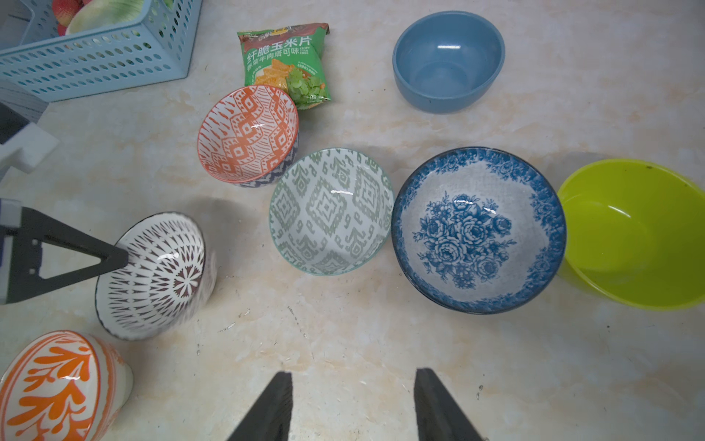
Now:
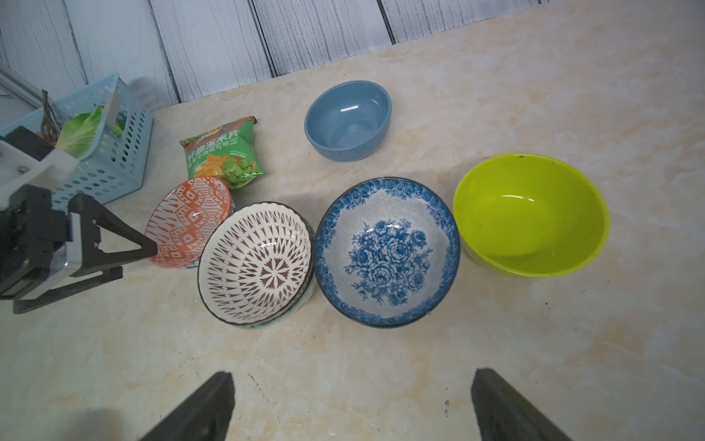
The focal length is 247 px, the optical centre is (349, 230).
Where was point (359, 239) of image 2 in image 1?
[434, 208]
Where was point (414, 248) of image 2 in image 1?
[493, 234]
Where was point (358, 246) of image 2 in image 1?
[431, 214]
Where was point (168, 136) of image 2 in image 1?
[219, 22]
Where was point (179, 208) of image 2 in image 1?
[234, 115]
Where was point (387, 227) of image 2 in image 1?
[468, 203]
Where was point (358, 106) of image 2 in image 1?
[460, 47]
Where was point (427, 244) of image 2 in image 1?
[511, 235]
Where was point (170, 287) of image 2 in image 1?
[213, 197]
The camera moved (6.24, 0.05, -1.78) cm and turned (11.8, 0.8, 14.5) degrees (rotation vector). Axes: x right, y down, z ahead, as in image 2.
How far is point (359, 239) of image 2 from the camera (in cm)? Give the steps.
Match in image 1: (434, 208)
Lens distortion: small
With the camera's turn undone = (434, 208) rotated by (-11.8, -0.8, -14.5) degrees = (428, 238)
Parallax in x = 428 - 359 = 69 px
Pixels from centre = 428 - 349 = 79 px
Depth = (focal length * move right - pixels from centre * move ahead) / parallax = (247 * 6.24 - 79 * (-1.78)) / 69 = (1541.28 - (-140.62)) / 69 = 1681.9 / 69 = 24.4 cm
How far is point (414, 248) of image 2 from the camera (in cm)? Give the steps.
Match in image 1: (493, 234)
Lens distortion: small
With the camera's turn undone = (493, 234) rotated by (-11.8, -0.8, -14.5) degrees = (493, 249)
Parallax in x = 493 - 414 = 79 px
Pixels from centre = 493 - 349 = 144 px
Depth = (focal length * move right - pixels from centre * move ahead) / parallax = (247 * 6.24 - 144 * (-1.78)) / 79 = (1541.28 - (-256.32)) / 79 = 1797.6 / 79 = 22.8 cm
